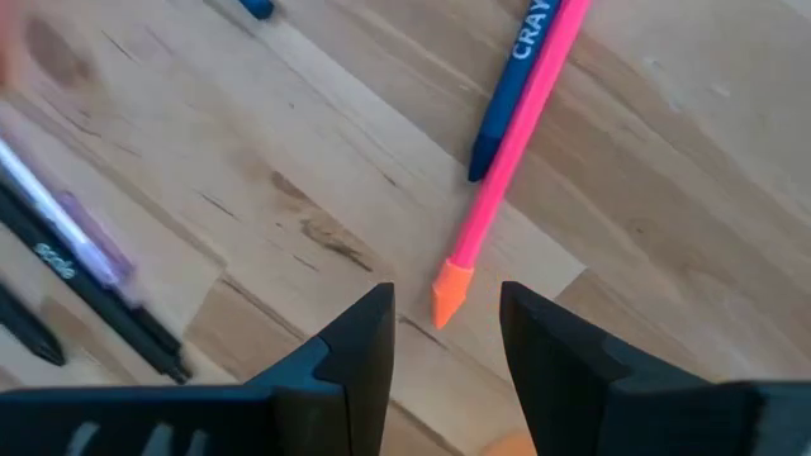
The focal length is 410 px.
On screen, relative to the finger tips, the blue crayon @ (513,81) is higher.
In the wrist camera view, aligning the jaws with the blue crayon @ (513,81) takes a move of 2 cm right and 5 cm up.
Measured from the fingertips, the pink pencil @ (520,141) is 6 cm away.
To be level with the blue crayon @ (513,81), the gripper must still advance 4 cm.
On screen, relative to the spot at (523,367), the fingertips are higher.
